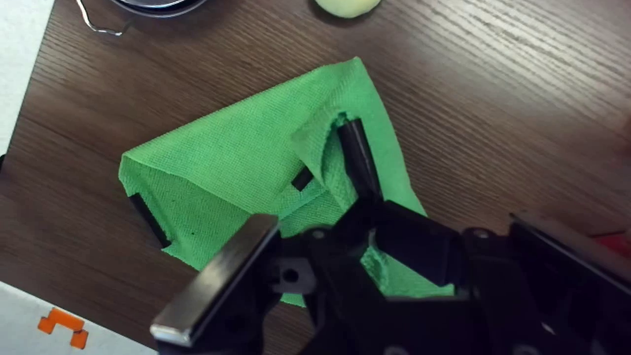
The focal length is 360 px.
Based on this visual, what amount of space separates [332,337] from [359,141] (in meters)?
0.104

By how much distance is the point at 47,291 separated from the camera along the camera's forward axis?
0.316 metres

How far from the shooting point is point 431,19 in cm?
25.8

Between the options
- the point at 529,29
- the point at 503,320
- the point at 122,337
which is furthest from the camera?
the point at 122,337

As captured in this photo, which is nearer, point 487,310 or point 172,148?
point 487,310

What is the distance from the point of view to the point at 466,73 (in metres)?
0.266

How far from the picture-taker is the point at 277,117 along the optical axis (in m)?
0.255

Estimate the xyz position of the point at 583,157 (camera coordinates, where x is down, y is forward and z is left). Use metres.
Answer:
(-0.017, 0.280, -0.207)

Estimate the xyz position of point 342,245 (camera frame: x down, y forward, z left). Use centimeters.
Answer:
(2.2, 11.7, -0.9)

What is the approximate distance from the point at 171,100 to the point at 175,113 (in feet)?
0.033

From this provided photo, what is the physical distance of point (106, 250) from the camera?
305 millimetres

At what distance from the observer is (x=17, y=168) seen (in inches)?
11.51

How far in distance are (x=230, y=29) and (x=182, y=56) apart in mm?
41

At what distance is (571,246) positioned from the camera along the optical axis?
0.346 feet

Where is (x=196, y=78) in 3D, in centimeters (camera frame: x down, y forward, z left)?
(-7.6, 27.3, 9.0)

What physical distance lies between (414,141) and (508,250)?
0.174m

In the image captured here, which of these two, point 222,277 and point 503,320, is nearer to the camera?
point 503,320

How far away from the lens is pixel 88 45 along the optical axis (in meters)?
0.271

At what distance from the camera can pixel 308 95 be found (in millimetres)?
251

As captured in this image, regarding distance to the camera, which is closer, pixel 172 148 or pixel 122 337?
pixel 172 148

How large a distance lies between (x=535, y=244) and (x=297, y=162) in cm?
17.2

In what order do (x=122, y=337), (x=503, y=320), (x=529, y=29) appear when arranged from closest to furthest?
(x=503, y=320)
(x=529, y=29)
(x=122, y=337)

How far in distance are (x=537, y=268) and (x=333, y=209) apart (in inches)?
6.62
